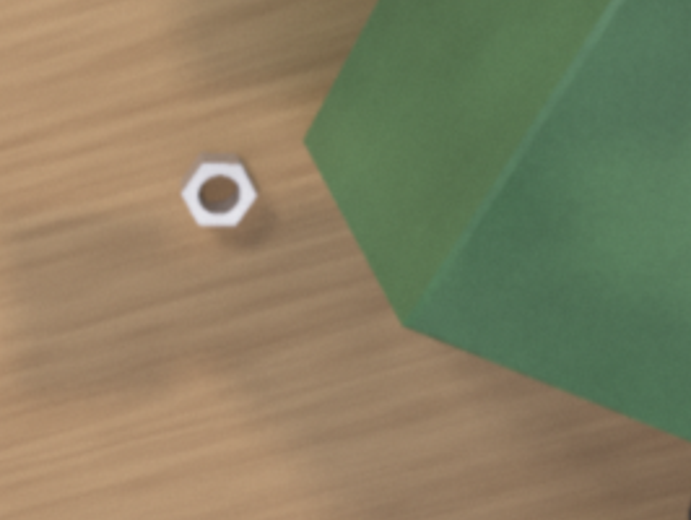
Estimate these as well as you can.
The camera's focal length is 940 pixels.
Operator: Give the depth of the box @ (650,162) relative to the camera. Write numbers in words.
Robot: twelve centimetres
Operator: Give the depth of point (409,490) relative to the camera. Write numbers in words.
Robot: twenty-four centimetres
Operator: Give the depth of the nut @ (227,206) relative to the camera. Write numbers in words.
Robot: nineteen centimetres
